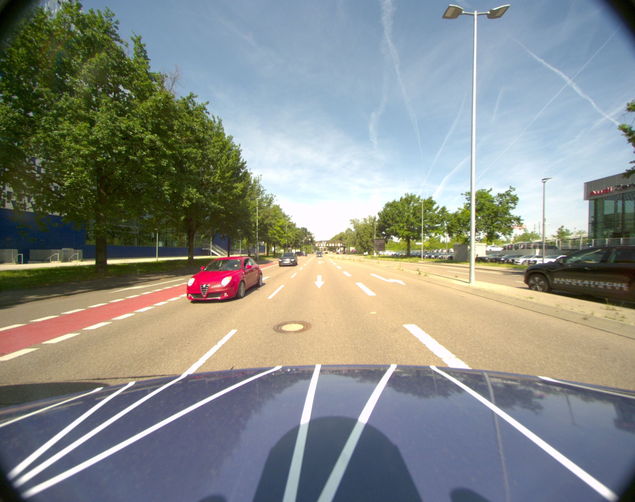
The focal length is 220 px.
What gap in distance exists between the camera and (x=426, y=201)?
46285 mm

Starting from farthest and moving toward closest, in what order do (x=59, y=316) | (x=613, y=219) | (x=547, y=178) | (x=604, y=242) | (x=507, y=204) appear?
1. (x=613, y=219)
2. (x=604, y=242)
3. (x=507, y=204)
4. (x=547, y=178)
5. (x=59, y=316)

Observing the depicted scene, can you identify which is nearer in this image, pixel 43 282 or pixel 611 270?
pixel 611 270

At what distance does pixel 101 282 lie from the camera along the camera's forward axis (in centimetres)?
1277

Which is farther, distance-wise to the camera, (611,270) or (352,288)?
(352,288)

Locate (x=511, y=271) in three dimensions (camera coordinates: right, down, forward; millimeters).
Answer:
(15303, 1444, 17683)

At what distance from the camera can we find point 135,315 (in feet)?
20.7

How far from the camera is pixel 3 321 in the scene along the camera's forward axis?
6.04 meters

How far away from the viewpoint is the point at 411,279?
1159 centimetres

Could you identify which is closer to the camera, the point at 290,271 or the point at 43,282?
the point at 43,282

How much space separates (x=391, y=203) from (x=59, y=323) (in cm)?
4991

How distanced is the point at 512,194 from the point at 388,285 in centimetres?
2436

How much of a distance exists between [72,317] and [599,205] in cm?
7318

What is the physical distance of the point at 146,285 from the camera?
12525mm

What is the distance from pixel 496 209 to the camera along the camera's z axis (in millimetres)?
24600

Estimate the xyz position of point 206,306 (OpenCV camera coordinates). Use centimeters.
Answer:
(-362, 169, 718)

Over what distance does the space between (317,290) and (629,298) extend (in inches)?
328

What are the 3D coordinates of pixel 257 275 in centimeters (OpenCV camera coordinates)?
(-265, 96, 962)

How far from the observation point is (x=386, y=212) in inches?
1745

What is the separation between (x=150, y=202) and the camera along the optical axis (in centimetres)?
1311

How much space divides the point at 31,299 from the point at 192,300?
715cm

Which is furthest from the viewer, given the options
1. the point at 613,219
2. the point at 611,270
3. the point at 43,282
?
the point at 613,219

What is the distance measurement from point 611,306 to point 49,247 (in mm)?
39754
